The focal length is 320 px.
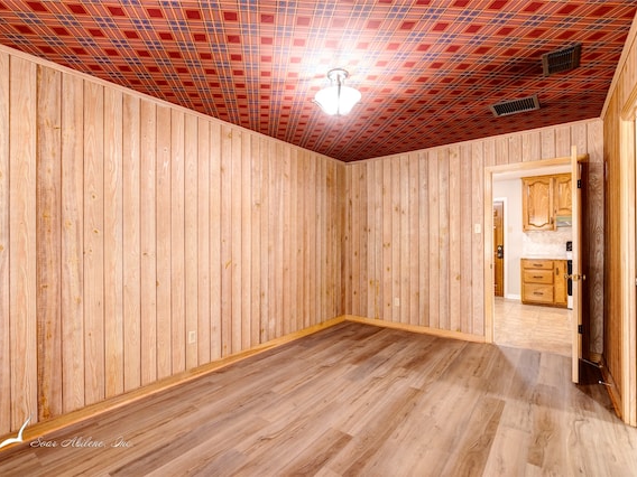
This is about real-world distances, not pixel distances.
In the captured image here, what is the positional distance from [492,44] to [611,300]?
2.41 meters

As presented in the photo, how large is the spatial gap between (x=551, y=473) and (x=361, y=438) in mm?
1043

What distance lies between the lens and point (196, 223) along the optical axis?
312cm

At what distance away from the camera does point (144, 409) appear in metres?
2.46

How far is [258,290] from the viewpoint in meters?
3.80

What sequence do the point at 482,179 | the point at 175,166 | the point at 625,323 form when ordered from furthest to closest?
the point at 482,179, the point at 175,166, the point at 625,323

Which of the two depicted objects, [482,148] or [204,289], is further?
[482,148]

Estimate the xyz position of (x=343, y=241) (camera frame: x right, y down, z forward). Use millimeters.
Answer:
(404, 46, 5291)

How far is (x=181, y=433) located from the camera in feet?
7.04

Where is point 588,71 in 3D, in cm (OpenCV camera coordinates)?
(197, -122, 244)

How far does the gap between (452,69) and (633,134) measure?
1287 millimetres

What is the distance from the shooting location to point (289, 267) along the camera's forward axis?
4259mm

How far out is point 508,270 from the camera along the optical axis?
23.3ft

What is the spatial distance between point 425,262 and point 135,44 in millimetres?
3973

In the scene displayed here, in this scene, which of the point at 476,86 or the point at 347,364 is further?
the point at 347,364

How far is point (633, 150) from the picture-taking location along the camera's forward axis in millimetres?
2300

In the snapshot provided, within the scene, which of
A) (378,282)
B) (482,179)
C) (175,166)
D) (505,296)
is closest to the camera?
(175,166)

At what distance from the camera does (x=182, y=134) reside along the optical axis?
9.85ft

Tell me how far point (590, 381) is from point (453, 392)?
134 cm

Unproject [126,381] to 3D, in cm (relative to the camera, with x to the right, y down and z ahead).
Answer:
(-156, 116, 256)

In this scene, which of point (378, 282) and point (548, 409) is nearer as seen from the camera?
point (548, 409)

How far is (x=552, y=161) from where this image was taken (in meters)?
3.71

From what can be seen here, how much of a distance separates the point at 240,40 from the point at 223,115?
131 cm
